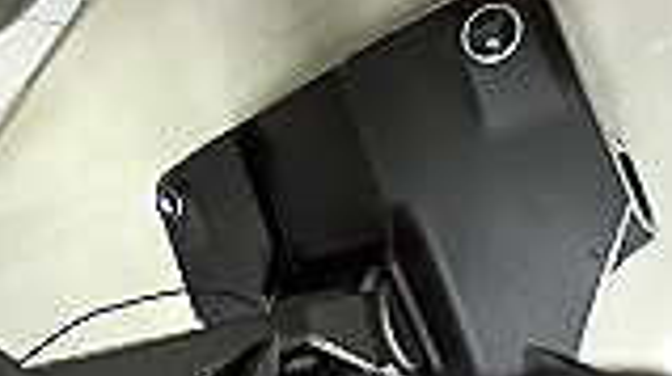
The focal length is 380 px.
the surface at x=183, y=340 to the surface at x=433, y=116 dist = 0.32 m
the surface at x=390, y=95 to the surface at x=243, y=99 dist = 0.53 m
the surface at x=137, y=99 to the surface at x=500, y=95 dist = 0.97 m
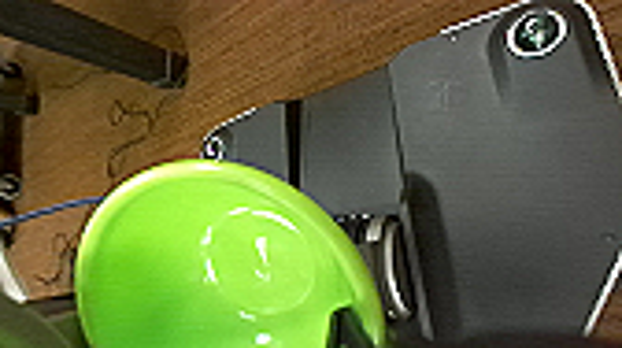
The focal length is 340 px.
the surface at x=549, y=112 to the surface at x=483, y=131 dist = 0.07 m
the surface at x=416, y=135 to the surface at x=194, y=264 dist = 0.36 m
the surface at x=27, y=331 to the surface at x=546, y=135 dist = 0.45 m
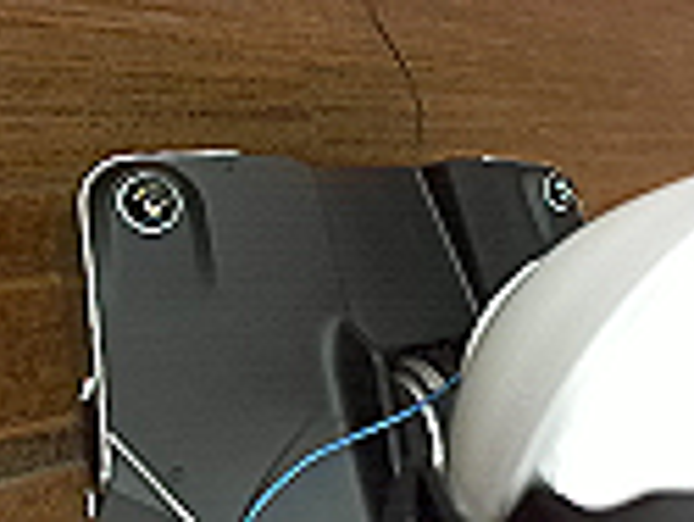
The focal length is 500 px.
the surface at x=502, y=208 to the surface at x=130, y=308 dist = 0.46 m
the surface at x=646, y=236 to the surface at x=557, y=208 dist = 0.62 m
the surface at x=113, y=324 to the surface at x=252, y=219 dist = 0.16 m
